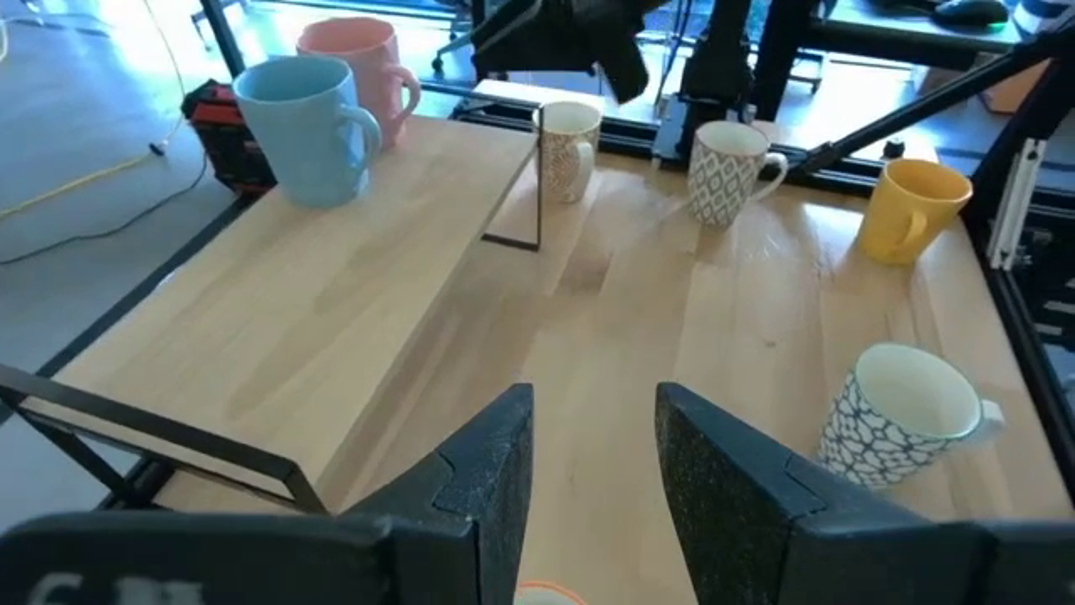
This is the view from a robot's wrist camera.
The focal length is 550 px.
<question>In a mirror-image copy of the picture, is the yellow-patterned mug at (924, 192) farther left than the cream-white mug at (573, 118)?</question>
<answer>Yes</answer>
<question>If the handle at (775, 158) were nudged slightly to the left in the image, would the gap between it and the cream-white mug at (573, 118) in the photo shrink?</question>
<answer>Yes</answer>
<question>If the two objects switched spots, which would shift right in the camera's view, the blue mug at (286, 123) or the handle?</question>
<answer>The blue mug</answer>
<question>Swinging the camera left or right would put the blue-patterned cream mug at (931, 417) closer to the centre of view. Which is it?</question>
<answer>Right</answer>
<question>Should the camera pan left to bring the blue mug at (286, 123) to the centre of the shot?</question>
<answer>Yes</answer>
